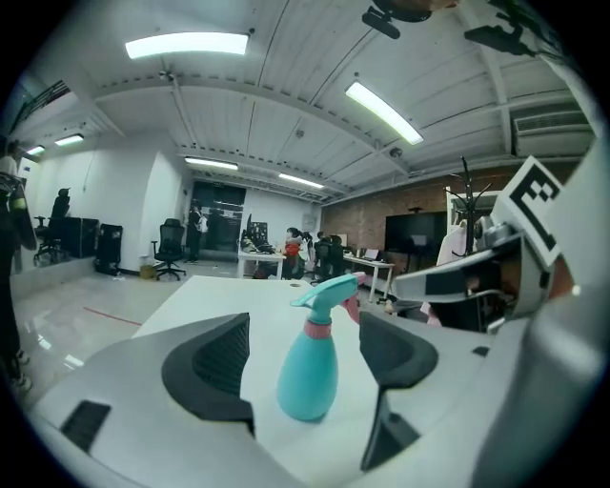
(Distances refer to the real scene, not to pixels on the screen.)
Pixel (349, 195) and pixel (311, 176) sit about 1.42 meters from each other.
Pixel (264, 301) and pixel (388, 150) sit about 3.12 meters from each other.
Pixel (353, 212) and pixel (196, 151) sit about 4.82 meters from each other.
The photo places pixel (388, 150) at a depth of 2.18 meters.
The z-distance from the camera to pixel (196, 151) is 2.80 meters.
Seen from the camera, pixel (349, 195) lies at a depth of 4.52 meters.
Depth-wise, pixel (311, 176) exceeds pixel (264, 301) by 3.57 meters.
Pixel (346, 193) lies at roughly 4.59 meters from the camera.
